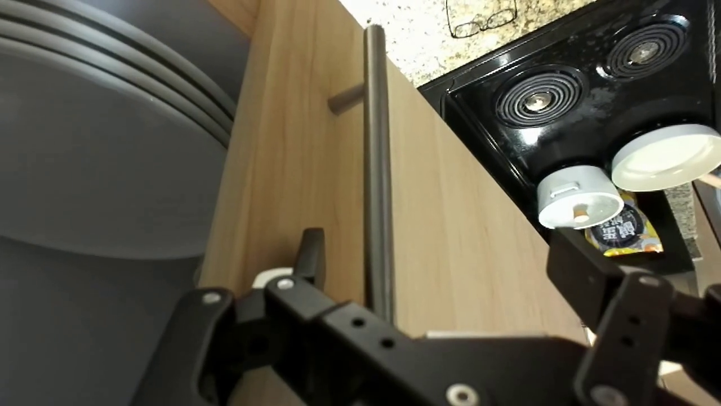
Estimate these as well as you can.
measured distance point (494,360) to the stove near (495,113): 45in
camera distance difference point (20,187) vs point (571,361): 6in
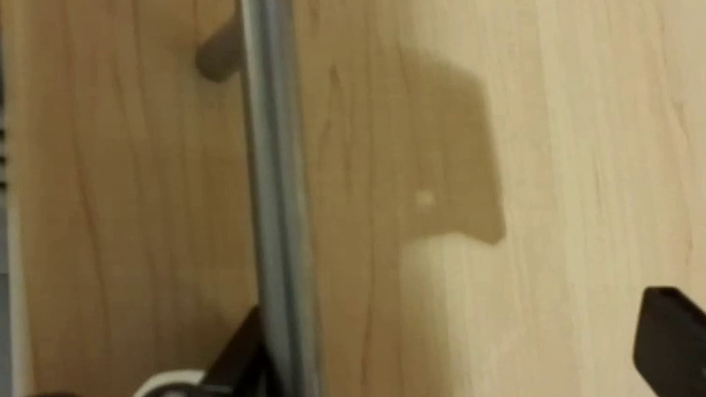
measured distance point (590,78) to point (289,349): 8in
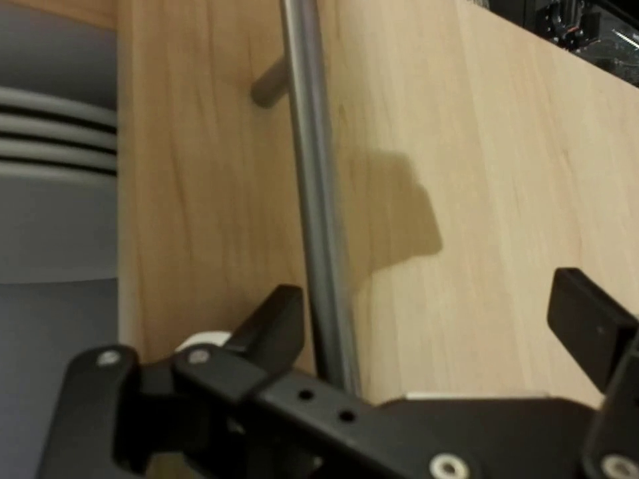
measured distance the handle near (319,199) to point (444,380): 4in
